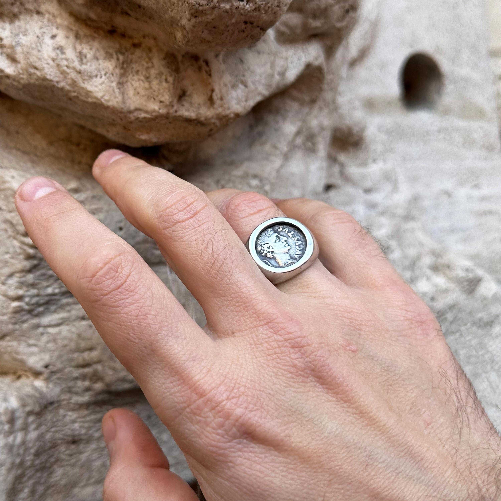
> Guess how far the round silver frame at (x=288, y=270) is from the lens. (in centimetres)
Estimated at 22.8 cm.
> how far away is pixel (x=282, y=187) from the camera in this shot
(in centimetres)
The camera is 29.1 cm from pixel (x=282, y=187).
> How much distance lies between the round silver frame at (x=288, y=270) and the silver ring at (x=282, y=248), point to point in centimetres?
About 0.8 cm apart.
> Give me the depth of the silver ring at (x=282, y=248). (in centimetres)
Estimated at 23.1 cm.
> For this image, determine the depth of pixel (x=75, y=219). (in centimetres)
It's 21.5 cm away.
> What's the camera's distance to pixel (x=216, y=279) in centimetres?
Approximately 21.0 cm.
